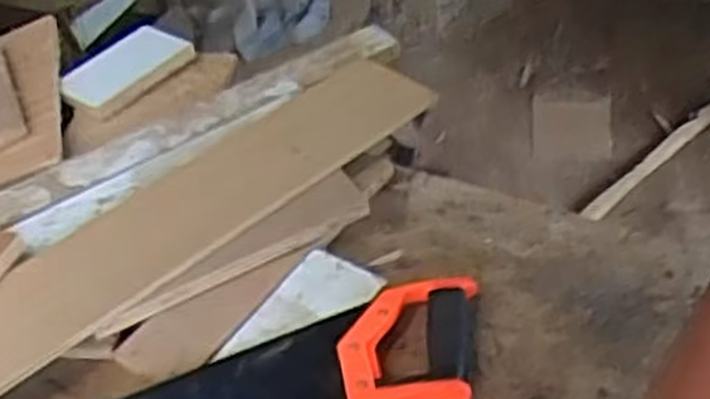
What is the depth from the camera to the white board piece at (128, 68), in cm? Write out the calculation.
Edges: (69, 104), (179, 36)
True size across the line of sight ≈ 15.9 cm
Apparent size = sqrt((179 - 69)^2 + (104 - 36)^2) = 129 px
Focal length ≈ 950 px
Depth = focal length * true size / apparent size = 950 * 15.9 / 129 = 117.1 cm
